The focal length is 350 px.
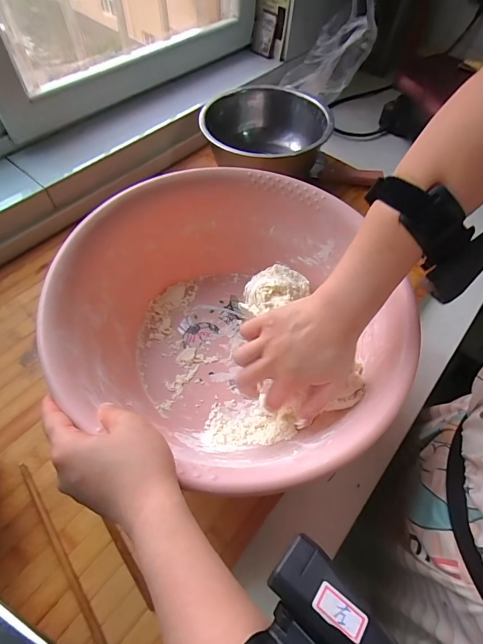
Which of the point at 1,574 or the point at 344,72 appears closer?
the point at 1,574

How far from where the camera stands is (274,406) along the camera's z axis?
33.4 cm

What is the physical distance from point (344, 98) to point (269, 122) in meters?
0.399

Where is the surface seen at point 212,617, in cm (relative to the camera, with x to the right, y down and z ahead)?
(-1.4, 14.2, 16.6)

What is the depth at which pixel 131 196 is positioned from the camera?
1.255ft

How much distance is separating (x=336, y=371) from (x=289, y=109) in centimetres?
62.2

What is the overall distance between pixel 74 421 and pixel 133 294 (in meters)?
0.215

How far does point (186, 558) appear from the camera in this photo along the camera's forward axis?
187mm

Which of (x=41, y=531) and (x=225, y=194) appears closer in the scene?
(x=41, y=531)

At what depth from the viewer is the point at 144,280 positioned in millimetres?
452

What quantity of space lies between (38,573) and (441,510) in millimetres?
380

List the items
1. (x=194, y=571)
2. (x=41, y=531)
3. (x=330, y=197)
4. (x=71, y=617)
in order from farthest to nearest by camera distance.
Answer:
(x=330, y=197) > (x=41, y=531) > (x=71, y=617) > (x=194, y=571)

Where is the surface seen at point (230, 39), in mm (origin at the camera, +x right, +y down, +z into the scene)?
(-26, -633, 773)

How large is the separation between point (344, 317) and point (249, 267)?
0.248m

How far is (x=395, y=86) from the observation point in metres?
1.020

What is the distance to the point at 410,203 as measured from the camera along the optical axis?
0.874ft

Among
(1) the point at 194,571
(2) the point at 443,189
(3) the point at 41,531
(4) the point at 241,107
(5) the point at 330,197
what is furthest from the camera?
(4) the point at 241,107

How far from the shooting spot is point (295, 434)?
1.192 ft

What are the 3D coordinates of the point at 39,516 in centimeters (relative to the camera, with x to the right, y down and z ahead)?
(-20.6, 19.9, 35.2)

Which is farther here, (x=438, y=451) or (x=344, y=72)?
(x=344, y=72)

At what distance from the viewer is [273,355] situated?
1.028 feet

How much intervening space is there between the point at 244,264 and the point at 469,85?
1.029 ft

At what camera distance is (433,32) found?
2.931 ft
